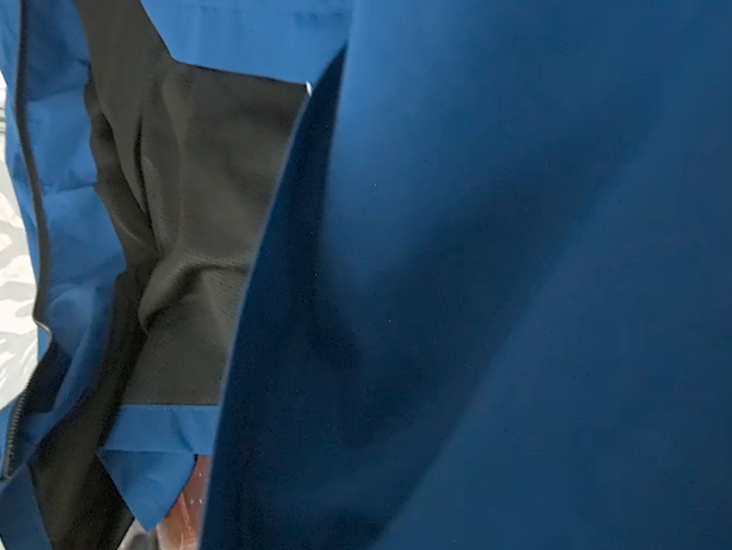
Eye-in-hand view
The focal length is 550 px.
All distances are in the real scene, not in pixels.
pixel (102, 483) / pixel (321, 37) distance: 289 mm.
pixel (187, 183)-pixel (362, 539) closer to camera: Pixel (362, 539).
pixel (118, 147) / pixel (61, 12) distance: 155 mm.
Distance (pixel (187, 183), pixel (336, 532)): 178 mm.
